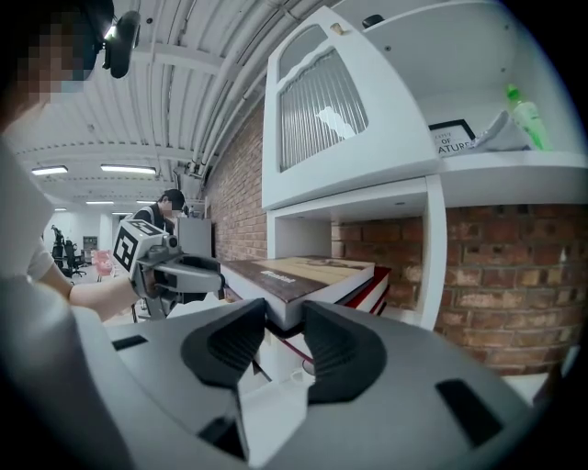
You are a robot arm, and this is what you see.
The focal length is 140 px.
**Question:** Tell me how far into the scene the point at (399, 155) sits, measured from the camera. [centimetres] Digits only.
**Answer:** 10.2

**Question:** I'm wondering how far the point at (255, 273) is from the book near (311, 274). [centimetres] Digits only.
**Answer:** 5.9

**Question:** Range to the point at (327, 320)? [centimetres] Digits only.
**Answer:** 7.2

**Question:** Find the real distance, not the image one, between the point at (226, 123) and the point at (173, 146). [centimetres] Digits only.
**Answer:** 163.2

